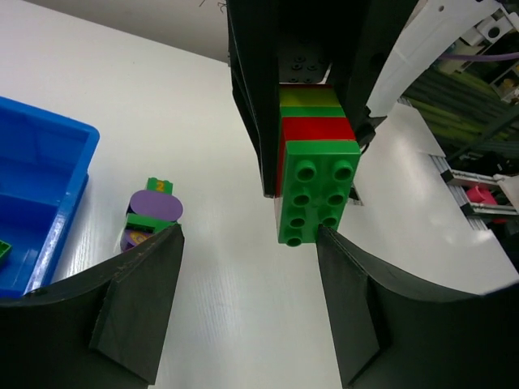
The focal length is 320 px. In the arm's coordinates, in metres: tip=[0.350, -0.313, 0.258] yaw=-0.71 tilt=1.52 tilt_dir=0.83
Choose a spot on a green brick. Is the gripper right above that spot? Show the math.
Green brick: at (319, 166)
Spot straight below the gripper: (156, 342)
Gap right in the picture ~ 0.018 m
Gap up in the picture ~ 0.018 m
Picture right, in the arm's axes = (cos(yaw), sin(yaw)) = (cos(-0.71), sin(-0.71)) = (0.758, -0.652)
Picture up, in the arm's axes = (-sin(yaw), cos(yaw)) = (0.652, 0.758)
Move = gap right * picture right + gap up * picture up = 0.018 * (0.758, -0.652) + 0.018 * (0.652, 0.758) = (0.025, 0.002) m
Target = tip + move = (0.350, -0.313) + (0.025, 0.002) = (0.375, -0.311) m
Length of the move = sqrt(0.025**2 + 0.002**2) = 0.025 m
Lined up (within 0.02 m)? 0.025 >= 0.02, so no
